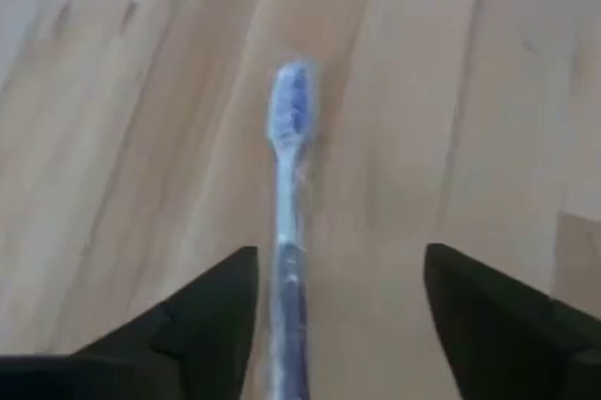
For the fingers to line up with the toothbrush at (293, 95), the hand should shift fifteen millimetres left.
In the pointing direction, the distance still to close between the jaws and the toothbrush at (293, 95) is seventy millimetres.
